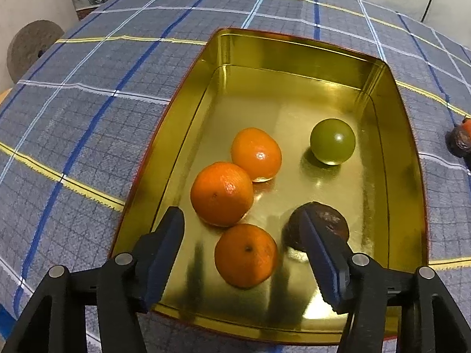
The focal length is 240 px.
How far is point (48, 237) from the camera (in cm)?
14.4
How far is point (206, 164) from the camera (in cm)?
18.5
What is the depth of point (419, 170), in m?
0.129
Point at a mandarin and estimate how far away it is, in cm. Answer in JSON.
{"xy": [256, 153], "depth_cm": 15.9}
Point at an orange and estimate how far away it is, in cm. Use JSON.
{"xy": [245, 253], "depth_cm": 12.3}
